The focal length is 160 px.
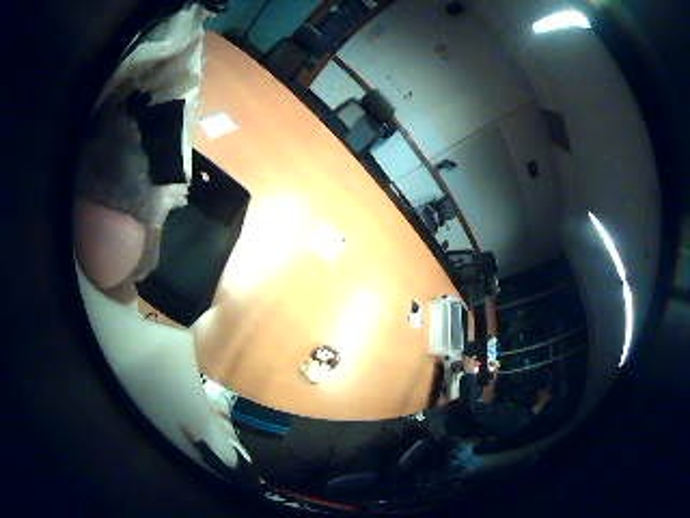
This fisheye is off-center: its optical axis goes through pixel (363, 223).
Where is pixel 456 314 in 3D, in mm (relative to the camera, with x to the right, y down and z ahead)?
(799, 802, 1139)

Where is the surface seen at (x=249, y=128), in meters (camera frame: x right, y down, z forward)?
(-0.578, -0.467, 0.633)

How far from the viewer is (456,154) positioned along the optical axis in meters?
2.317

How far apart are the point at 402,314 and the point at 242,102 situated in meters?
1.583

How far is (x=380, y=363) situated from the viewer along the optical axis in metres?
0.638

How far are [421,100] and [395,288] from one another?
8.581 feet

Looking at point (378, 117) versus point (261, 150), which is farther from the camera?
point (378, 117)

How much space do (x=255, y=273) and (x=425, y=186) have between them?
296.2 cm

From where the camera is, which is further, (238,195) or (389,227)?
(389,227)

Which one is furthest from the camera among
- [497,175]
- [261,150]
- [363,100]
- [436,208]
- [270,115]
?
[436,208]

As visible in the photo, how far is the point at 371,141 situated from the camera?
1.292 m

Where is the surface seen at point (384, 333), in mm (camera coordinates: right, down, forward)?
(116, 600, 744)

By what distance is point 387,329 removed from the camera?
76.6 centimetres

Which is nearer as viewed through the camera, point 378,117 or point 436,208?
point 378,117

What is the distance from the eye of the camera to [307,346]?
478 mm

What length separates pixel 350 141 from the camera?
1373 mm

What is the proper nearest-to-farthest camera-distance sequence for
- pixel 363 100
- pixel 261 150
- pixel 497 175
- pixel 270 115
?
pixel 261 150, pixel 270 115, pixel 363 100, pixel 497 175

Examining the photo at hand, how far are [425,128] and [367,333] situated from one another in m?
2.761

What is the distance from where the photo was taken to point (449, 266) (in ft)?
8.591

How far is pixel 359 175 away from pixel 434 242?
102.81 inches

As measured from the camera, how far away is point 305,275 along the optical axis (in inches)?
23.69

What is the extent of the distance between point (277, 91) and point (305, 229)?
1057mm

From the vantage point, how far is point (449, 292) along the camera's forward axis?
1519 mm
